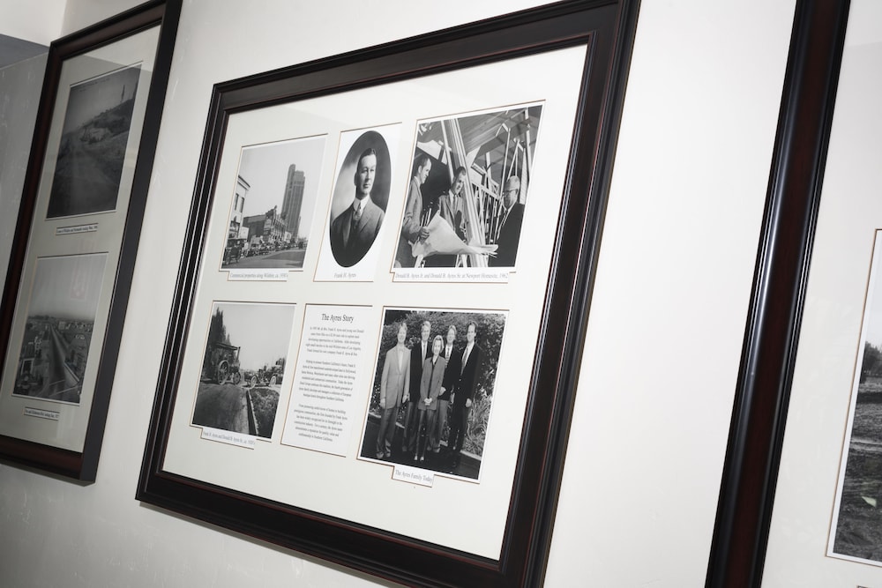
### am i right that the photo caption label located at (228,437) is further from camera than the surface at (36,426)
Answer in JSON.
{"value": false}

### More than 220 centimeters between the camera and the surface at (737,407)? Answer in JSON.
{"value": false}

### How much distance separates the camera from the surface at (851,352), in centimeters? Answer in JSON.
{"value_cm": 142.6}

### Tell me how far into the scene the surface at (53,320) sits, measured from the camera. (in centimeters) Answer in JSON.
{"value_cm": 237.6}

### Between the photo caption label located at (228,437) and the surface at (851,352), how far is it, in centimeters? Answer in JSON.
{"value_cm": 101.6}

